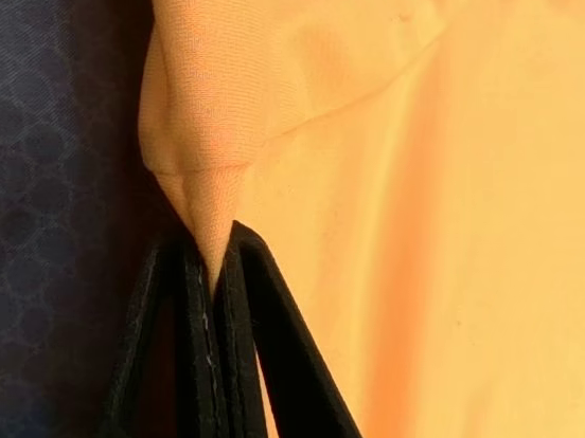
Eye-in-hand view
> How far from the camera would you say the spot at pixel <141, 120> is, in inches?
4.7 in, roughly.
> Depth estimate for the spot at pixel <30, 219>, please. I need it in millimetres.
I'd estimate 107 mm.
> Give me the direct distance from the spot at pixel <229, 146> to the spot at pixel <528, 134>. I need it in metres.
Just about 0.174 m.
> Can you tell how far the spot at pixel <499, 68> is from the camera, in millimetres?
It's 242 mm away.
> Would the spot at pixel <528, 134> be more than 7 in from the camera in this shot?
Yes.
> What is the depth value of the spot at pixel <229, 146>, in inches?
Looks like 4.6 in.
